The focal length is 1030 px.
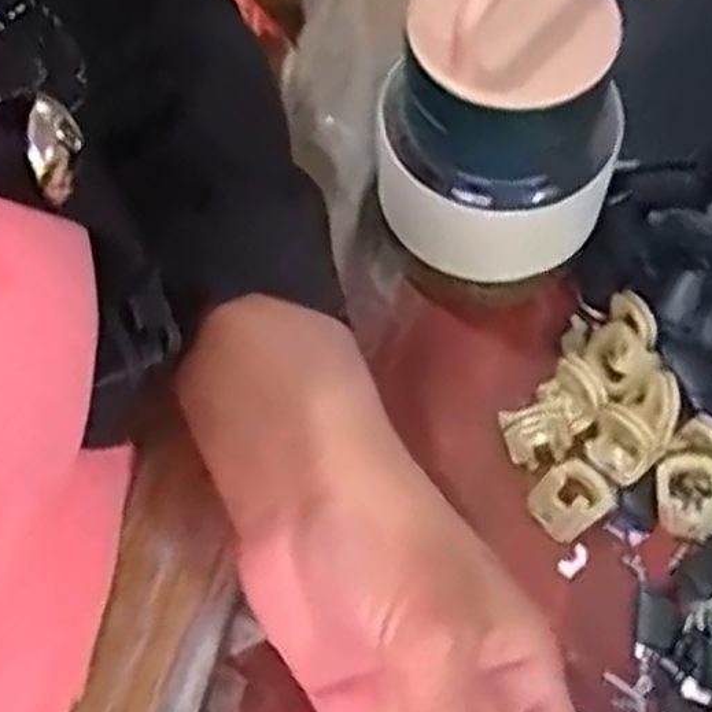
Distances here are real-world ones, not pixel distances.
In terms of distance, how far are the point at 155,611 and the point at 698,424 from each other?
18.2 centimetres

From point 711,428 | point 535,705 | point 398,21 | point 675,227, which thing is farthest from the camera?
point 398,21

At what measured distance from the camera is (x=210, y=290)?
0.298 meters

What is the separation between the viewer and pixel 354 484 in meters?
0.257

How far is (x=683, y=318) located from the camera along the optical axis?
0.341 metres

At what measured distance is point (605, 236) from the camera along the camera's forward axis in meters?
0.368

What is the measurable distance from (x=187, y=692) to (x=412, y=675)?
0.095m

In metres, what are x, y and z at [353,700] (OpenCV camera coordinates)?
(-0.001, 0.092, 0.274)

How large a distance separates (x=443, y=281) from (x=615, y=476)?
0.092 metres

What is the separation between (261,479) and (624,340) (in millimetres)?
144

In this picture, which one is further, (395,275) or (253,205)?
(395,275)

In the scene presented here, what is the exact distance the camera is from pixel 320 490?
0.859 feet

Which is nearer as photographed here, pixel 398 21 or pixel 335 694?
pixel 335 694

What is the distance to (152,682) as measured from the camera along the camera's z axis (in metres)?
0.306

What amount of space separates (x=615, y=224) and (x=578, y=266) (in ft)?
0.067

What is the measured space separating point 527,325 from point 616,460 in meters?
0.060

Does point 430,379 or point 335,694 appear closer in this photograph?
point 335,694

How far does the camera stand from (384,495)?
25.4 cm

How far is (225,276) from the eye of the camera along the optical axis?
0.976ft

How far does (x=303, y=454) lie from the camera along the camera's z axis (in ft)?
0.876

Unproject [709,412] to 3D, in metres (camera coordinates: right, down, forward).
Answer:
(0.115, 0.018, 0.328)

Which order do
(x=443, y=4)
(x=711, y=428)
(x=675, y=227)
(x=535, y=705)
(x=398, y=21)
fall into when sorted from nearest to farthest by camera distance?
(x=535, y=705)
(x=443, y=4)
(x=711, y=428)
(x=675, y=227)
(x=398, y=21)

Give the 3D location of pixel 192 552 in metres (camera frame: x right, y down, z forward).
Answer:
(-0.051, 0.061, 0.322)
